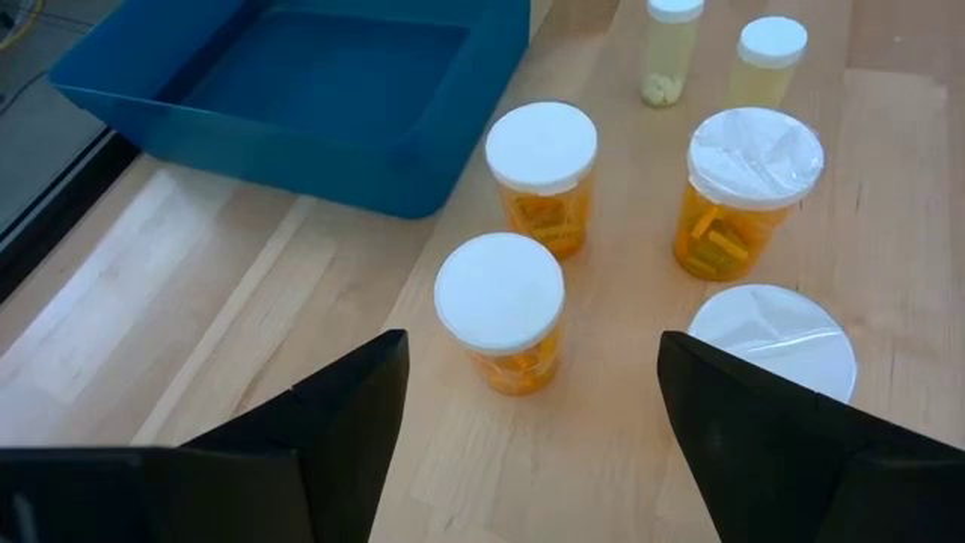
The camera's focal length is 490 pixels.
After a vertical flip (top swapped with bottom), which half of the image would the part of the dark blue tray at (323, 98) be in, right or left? left
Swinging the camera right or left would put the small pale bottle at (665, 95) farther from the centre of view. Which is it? left
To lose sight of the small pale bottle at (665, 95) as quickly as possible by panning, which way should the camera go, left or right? left
